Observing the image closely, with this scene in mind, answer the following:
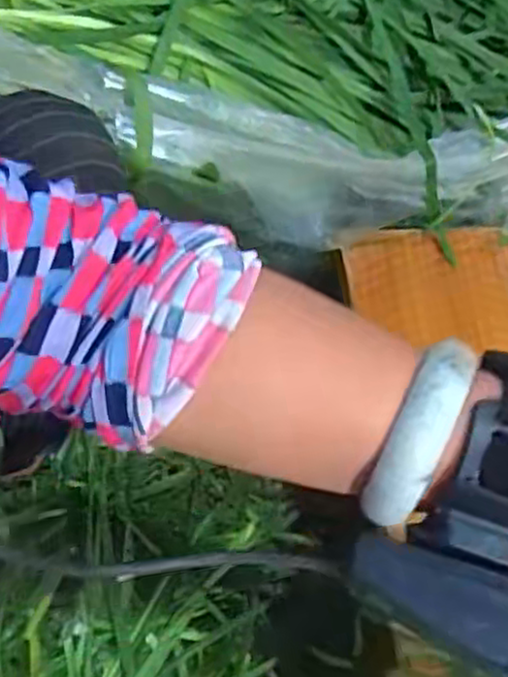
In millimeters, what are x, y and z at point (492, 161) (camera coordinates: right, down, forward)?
(164, -124, 518)

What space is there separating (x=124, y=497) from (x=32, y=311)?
16.87 inches

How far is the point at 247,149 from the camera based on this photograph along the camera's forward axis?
449mm

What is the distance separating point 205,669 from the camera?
533 millimetres

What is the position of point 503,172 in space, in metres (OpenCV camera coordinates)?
(0.172, -0.117, 0.520)

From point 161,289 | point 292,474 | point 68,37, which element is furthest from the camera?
point 68,37

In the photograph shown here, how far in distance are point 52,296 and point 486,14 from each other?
1.638 feet

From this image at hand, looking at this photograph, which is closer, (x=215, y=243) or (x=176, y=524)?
(x=215, y=243)

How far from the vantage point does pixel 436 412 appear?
0.237m

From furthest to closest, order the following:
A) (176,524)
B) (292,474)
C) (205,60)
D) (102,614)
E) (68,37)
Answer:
(176,524), (102,614), (205,60), (68,37), (292,474)

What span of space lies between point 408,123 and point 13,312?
0.382 meters

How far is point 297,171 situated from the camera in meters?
0.471

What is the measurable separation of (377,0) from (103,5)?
0.209 meters

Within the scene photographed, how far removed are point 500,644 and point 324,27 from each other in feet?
1.362

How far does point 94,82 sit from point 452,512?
313mm

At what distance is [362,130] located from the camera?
50.9 cm

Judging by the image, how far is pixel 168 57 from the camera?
0.457m

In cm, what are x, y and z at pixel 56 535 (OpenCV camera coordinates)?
(-17.0, 16.8, 59.7)

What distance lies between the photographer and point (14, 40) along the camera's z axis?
409 millimetres

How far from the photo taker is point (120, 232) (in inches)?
9.56

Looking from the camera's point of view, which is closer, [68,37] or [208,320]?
[208,320]

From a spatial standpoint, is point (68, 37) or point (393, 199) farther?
point (393, 199)

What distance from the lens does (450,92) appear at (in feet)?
1.790
